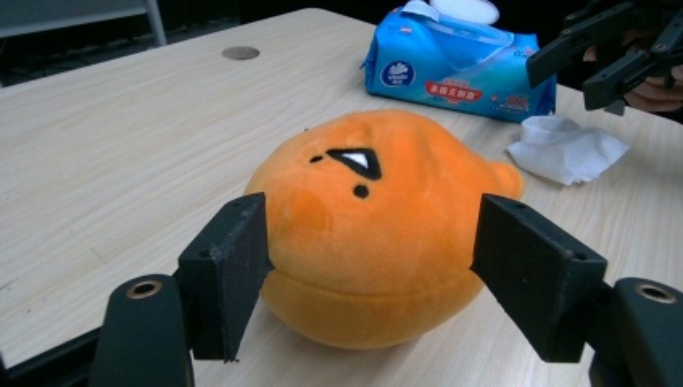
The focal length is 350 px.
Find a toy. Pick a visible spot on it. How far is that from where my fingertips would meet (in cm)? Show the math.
Where the fingertips would meet: pixel (373, 213), depth ≈ 11.2 cm
Toy: pixel (371, 200), depth ≈ 13.2 cm
Forward = object depth - fingertip depth = 13.2 - 11.2 = 2.0 cm
Right of the fingertips ≈ 0.1 cm
Down from the fingertips ≈ -0.4 cm
Total distance = √(forward² + right² + down²) = √(2.0² + 0.1² + (-0.4)²) = 2.0 cm
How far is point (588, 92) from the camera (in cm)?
23.6
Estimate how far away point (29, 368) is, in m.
0.06
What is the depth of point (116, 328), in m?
0.05
